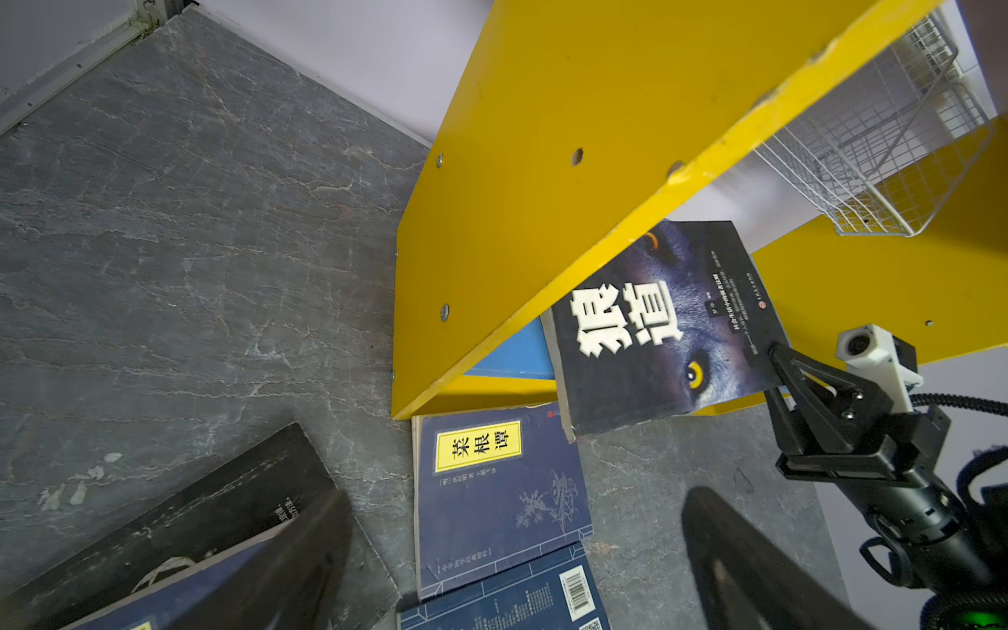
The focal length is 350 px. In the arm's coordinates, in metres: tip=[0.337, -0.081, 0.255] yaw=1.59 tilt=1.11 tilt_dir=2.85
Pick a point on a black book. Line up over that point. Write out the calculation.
Black book: pixel (271, 482)
Going straight down, the gripper lands at: (342, 536)
Offset right in the picture ~ -0.056 m
Offset up in the picture ~ 0.030 m
Picture right, in the arm's axes = (cos(yaw), sin(yaw)) = (cos(1.59), sin(1.59)) = (-0.019, 1.000)
Picture up, in the arm's axes = (-sin(yaw), cos(yaw)) = (-1.000, -0.019)
Move = offset right * picture right + offset up * picture up = -0.056 * (-0.019, 1.000) + 0.030 * (-1.000, -0.019) = (-0.029, -0.057) m
Target = tip + move = (0.337, -0.081) + (-0.029, -0.057) = (0.308, -0.138) m
Length of the move = sqrt((-0.029)**2 + (-0.057)**2) = 0.064 m
Lined up already (within 0.02 m)? 0.064 >= 0.02, so no
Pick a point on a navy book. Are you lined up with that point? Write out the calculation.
Navy book: pixel (544, 594)
Going straight down, the gripper lands at: (342, 536)
Offset right in the picture ~ 0.174 m
Offset up in the picture ~ -0.041 m
Picture right, in the arm's axes = (cos(yaw), sin(yaw)) = (cos(1.59), sin(1.59)) = (-0.019, 1.000)
Picture up, in the arm's axes = (-sin(yaw), cos(yaw)) = (-1.000, -0.019)
Move = offset right * picture right + offset up * picture up = 0.174 * (-0.019, 1.000) + (-0.041) * (-1.000, -0.019) = (0.038, 0.175) m
Target = tip + move = (0.337, -0.081) + (0.038, 0.175) = (0.375, 0.094) m
Length of the move = sqrt(0.038**2 + 0.175**2) = 0.179 m
Lined up (within 0.02 m)? 0.179 >= 0.02, so no
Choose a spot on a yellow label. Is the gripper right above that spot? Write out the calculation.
Yellow label: pixel (481, 444)
Going straight down, the gripper lands at: (342, 536)
Offset right in the picture ~ 0.098 m
Offset up in the picture ~ 0.066 m
Picture right, in the arm's axes = (cos(yaw), sin(yaw)) = (cos(1.59), sin(1.59)) = (-0.019, 1.000)
Picture up, in the arm's axes = (-sin(yaw), cos(yaw)) = (-1.000, -0.019)
Move = offset right * picture right + offset up * picture up = 0.098 * (-0.019, 1.000) + 0.066 * (-1.000, -0.019) = (-0.068, 0.097) m
Target = tip + move = (0.337, -0.081) + (-0.068, 0.097) = (0.269, 0.016) m
Length of the move = sqrt((-0.068)**2 + 0.097**2) = 0.118 m
Lined up (within 0.02 m)? 0.118 >= 0.02, so no
